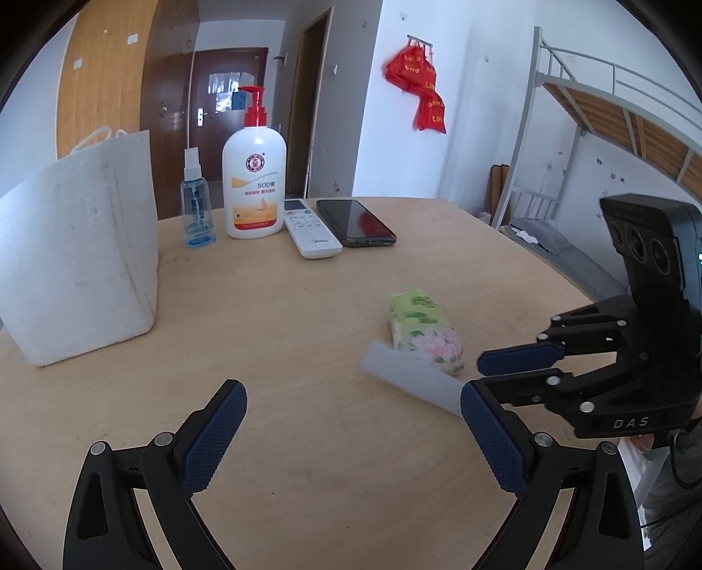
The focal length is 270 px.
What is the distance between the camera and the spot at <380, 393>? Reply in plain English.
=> The depth of the spot at <380, 393> is 7.1 inches.
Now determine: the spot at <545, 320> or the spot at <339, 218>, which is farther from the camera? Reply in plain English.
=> Measured from the camera, the farther of the spot at <545, 320> and the spot at <339, 218> is the spot at <339, 218>.
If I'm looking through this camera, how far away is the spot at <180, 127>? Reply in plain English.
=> The depth of the spot at <180, 127> is 86.4 inches.
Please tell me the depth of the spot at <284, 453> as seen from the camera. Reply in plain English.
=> The spot at <284, 453> sits 5.4 inches from the camera.
